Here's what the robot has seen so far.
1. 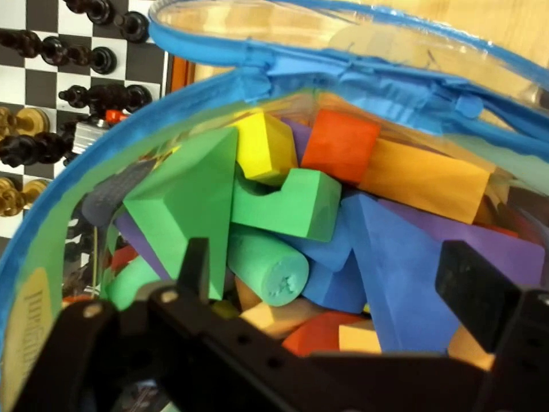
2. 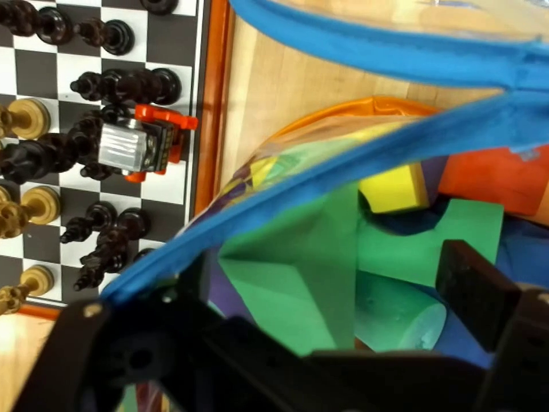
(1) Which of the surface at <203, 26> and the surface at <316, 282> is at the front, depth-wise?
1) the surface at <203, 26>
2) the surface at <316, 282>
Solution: 2
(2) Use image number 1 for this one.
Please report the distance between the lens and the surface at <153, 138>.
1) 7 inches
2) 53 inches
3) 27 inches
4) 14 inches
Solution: 1
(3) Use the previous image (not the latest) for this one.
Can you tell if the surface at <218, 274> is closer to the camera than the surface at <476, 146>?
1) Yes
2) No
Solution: 2
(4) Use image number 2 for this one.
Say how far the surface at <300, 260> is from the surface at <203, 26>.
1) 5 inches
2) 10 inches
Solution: 2
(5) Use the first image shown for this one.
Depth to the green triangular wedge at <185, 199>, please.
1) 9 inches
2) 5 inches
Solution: 1
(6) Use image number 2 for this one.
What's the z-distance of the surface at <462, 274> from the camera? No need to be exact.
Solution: 6 inches
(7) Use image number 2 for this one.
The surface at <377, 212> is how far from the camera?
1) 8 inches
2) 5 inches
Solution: 1
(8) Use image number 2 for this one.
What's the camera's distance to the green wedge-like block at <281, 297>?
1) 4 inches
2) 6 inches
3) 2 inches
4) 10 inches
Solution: 2
